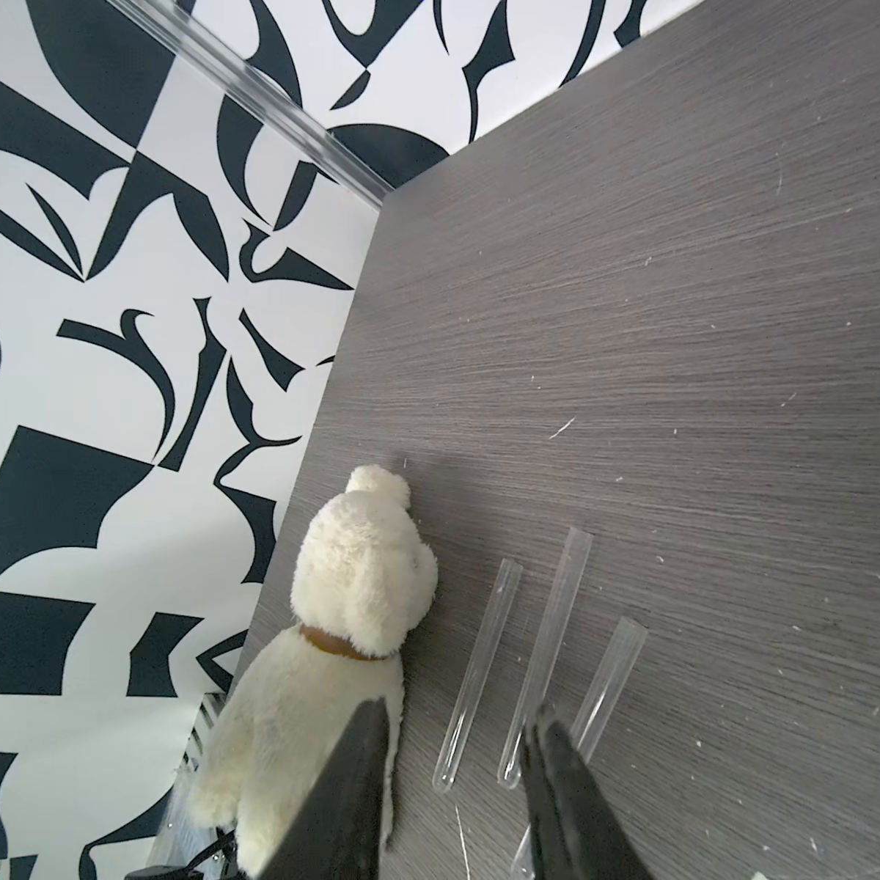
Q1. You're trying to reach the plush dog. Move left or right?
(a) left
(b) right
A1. a

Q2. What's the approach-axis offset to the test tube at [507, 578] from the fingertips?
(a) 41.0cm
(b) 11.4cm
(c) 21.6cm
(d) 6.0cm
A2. c

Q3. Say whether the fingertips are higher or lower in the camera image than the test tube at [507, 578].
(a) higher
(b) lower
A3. b

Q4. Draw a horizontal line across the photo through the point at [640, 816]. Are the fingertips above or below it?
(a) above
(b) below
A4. a

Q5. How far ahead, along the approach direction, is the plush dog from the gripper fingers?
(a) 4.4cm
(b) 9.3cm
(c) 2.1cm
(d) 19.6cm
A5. d

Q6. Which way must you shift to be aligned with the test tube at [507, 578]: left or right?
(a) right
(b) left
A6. a

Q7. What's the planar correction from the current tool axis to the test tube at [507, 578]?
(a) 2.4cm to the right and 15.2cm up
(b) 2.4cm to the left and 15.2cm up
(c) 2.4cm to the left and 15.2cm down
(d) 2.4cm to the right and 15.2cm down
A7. d

